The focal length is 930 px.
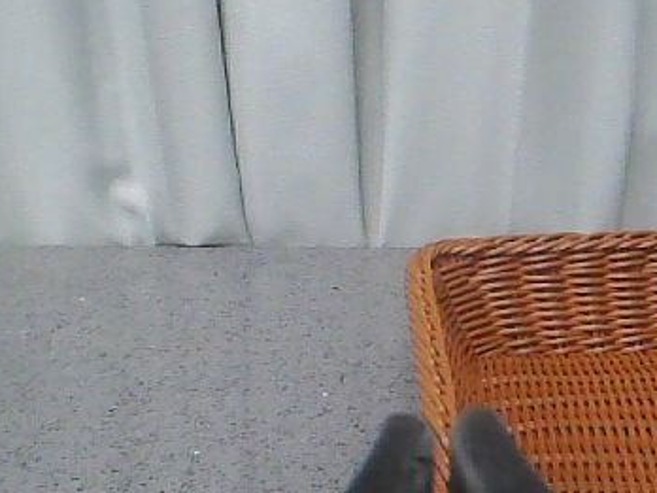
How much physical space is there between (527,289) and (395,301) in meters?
0.112

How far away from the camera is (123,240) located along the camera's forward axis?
66.9cm

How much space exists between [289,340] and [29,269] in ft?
0.666

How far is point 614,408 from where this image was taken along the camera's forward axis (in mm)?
426

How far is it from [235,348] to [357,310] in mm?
80

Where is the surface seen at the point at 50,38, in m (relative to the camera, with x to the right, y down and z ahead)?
(-0.172, -0.130, 0.613)

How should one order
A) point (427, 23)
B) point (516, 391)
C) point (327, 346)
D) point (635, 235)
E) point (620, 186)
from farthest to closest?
point (620, 186) → point (427, 23) → point (327, 346) → point (635, 235) → point (516, 391)

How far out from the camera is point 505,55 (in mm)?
587

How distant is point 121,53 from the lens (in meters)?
0.603

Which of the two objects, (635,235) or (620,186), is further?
(620,186)

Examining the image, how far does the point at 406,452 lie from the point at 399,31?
51.9cm

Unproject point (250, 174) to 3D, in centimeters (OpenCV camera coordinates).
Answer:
(-5.2, -4.8, 63.3)

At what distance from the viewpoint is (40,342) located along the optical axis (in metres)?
0.537

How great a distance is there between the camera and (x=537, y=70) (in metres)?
0.592

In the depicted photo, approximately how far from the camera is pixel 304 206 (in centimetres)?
64.3

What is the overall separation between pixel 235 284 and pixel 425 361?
0.841 feet

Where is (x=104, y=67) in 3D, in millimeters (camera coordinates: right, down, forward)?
(-141, -114, 618)

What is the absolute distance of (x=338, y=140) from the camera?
0.618m

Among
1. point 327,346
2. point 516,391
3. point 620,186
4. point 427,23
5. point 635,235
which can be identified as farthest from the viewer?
point 620,186

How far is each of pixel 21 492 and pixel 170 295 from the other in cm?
19.3

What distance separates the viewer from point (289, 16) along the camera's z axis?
583mm

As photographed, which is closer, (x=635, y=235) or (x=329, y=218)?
(x=635, y=235)

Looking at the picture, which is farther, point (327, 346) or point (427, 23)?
point (427, 23)
